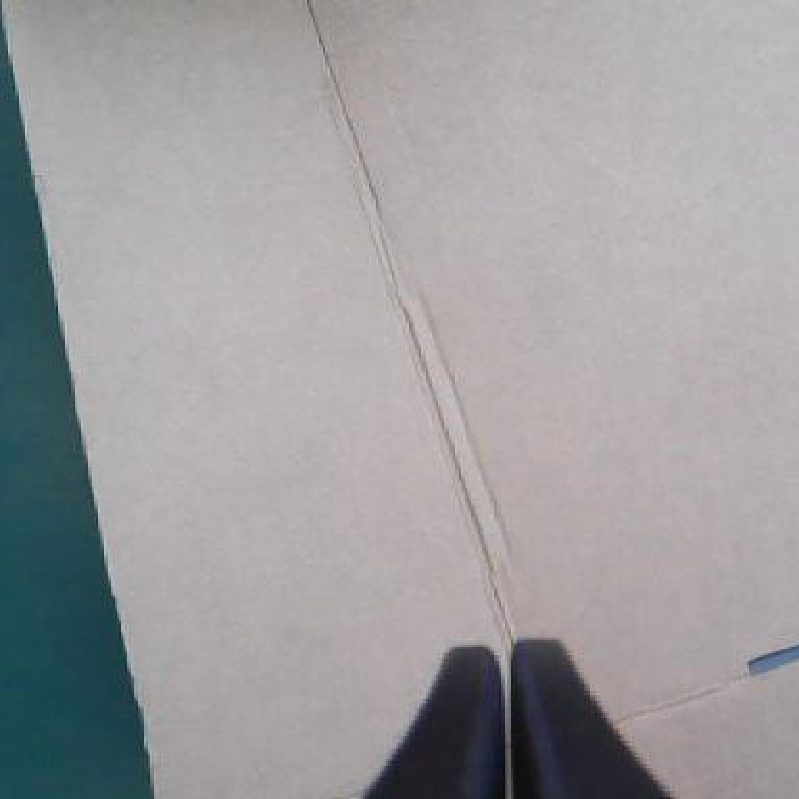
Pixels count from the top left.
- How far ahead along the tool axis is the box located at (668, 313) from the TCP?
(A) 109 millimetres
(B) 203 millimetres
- (B) 203 millimetres
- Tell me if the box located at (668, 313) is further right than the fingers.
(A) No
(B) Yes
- (B) Yes
